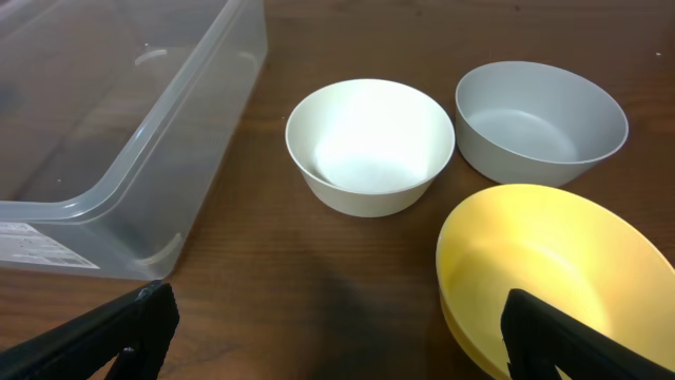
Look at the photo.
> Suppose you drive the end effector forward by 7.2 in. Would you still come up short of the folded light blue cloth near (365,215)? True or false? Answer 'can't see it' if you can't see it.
can't see it
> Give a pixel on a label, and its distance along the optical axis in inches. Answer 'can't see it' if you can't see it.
(25,245), 7.4 in
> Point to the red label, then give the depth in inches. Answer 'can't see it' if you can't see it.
can't see it
